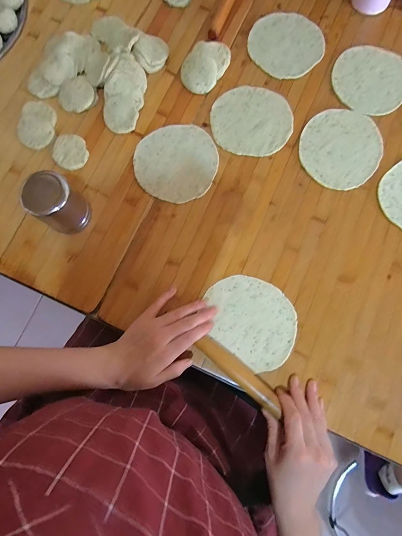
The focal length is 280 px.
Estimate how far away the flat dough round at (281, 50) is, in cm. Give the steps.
Edges: (246, 45), (325, 45)
Physical size ≈ 13.7 cm
Size in pixels = 325 − 246 = 79 px
Distance = focal length × physical size ÷ size in pixels = 280 × 13.7 ÷ 79 = 48.6 cm
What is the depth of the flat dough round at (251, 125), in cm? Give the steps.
Edges: (210, 121), (293, 121)
Physical size ≈ 13.8 cm
Size in pixels = 293 − 210 = 83 px
Distance = focal length × physical size ÷ size in pixels = 280 × 13.8 ÷ 83 = 46.6 cm
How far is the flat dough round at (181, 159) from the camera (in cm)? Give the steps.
Edges: (132, 162), (219, 162)
Physical size ≈ 14.0 cm
Size in pixels = 219 − 132 = 87 px
Distance = focal length × physical size ÷ size in pixels = 280 × 14.0 ÷ 87 = 45.1 cm
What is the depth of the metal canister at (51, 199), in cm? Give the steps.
Edges: (25, 181), (88, 223)
Physical size ≈ 11.0 cm
Size in pixels = √((88 − 25)² + (223 − 181)²) = 76 px
Distance = focal length × physical size ÷ size in pixels = 280 × 11.0 ÷ 76 = 40.5 cm
